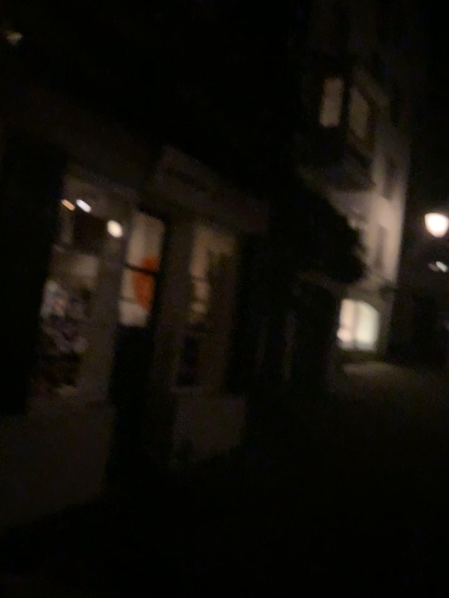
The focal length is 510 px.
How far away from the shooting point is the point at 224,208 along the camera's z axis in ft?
15.7

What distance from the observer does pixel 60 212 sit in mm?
3395

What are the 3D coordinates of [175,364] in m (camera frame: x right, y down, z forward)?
(-0.45, 0.68, 4.76)

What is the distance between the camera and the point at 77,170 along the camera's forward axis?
3523 millimetres

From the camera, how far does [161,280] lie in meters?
4.72

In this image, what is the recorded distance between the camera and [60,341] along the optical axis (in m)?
3.79

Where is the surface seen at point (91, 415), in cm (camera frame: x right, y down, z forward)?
(-100, 93, 384)

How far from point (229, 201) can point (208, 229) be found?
328mm

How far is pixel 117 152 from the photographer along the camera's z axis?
3730mm

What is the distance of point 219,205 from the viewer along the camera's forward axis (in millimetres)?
4723

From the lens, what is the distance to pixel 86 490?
12.4 ft

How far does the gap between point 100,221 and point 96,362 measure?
3.63 ft

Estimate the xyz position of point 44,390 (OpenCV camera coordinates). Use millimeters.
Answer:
(-1234, 673, 3488)

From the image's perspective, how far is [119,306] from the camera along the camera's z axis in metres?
4.28
